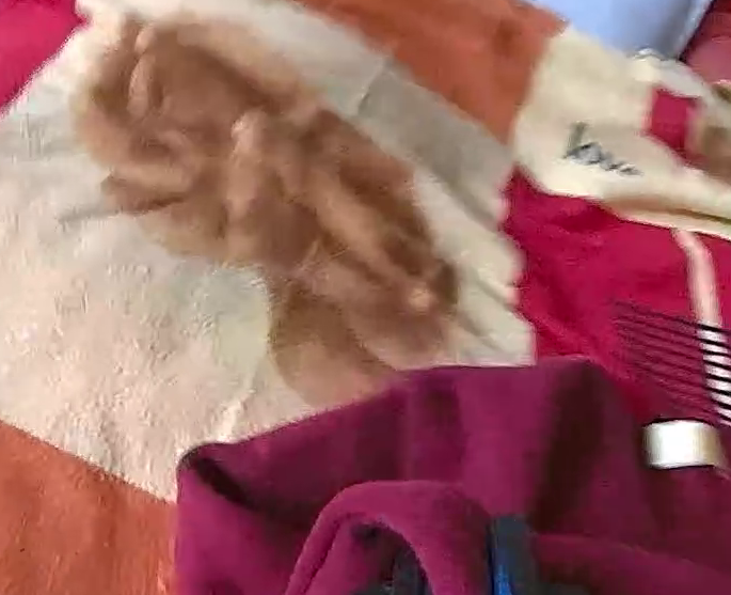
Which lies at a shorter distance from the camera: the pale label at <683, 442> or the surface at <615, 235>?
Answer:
the pale label at <683, 442>
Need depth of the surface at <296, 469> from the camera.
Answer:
17.1 cm
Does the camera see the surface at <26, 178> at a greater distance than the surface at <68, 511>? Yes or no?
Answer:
yes
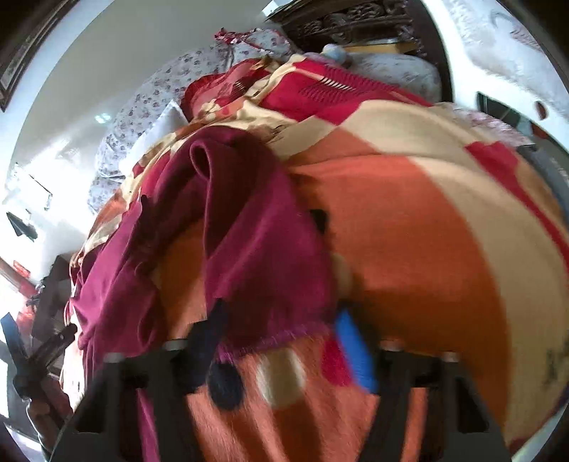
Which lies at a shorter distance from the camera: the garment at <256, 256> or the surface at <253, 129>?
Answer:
the garment at <256, 256>
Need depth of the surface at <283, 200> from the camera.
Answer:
17.5 cm
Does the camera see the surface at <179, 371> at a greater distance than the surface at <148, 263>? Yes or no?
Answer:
no
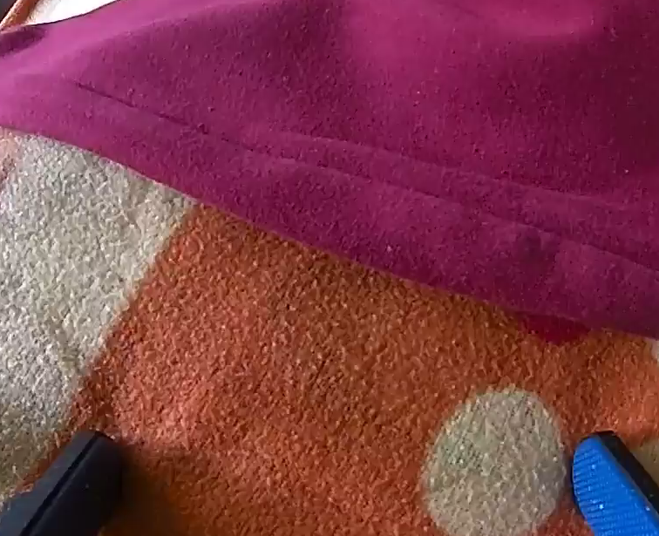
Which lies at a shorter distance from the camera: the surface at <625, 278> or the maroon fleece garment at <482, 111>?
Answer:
the surface at <625, 278>
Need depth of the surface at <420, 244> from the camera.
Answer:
10.8 cm
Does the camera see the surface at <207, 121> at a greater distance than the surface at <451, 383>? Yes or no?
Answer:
yes
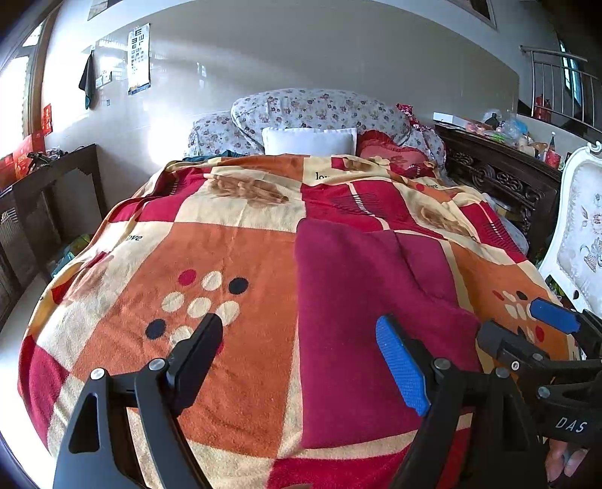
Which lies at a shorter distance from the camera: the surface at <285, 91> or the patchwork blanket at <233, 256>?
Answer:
the patchwork blanket at <233, 256>
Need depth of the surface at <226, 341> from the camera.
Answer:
23.6 cm
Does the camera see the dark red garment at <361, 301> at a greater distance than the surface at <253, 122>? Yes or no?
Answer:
no
